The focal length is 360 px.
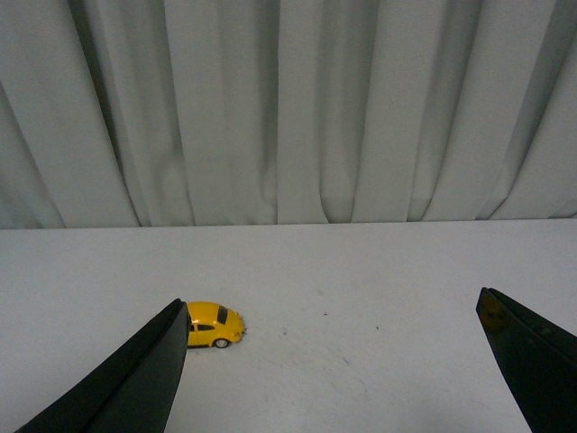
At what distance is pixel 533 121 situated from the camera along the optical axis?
1.623 feet

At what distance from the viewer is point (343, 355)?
0.386m

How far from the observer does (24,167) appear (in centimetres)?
50.3

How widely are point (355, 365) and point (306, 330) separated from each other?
2.71 inches

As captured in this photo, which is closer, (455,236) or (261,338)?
(261,338)

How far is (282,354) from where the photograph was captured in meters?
0.388

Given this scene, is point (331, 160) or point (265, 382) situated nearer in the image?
point (265, 382)

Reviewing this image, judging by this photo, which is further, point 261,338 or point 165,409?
point 261,338

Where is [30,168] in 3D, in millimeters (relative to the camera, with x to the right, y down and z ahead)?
(-366, -75, 504)

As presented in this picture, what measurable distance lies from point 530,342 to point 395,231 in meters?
0.540

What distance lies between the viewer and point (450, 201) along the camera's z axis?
0.548m

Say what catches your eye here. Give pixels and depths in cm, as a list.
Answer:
- table (379,271): 52.2 cm
- car (209,326): 35.5 cm

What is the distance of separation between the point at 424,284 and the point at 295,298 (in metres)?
0.182

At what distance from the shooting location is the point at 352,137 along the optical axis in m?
0.500

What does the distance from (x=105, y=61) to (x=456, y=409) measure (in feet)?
1.756

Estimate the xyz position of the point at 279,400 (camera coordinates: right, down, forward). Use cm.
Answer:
(-0.9, 17.2, 34.3)

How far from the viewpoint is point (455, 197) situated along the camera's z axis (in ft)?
1.786

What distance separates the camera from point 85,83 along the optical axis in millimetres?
437
